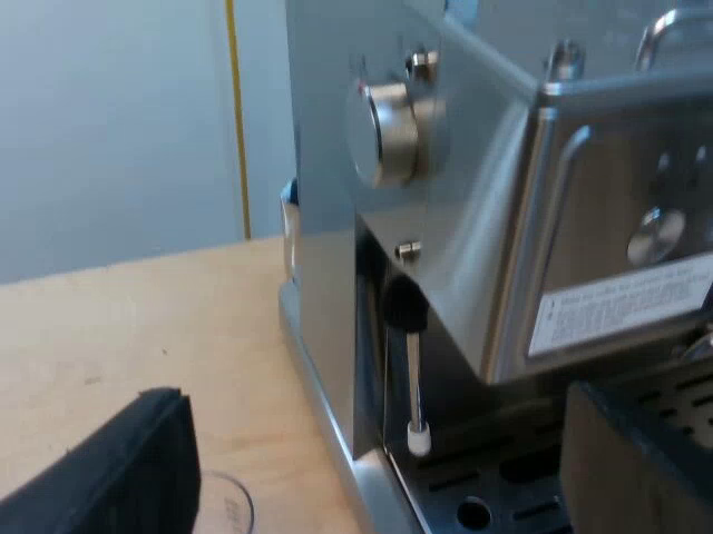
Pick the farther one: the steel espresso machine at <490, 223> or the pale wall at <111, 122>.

Probably the pale wall.

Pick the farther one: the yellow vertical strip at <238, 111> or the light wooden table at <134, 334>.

Probably the yellow vertical strip.

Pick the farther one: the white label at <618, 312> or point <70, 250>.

Probably point <70, 250>.

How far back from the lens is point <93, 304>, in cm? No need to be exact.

Maybe 59 centimetres.

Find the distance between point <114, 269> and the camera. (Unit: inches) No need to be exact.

The camera is 24 inches from point <114, 269>.

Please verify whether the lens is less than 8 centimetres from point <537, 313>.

No.

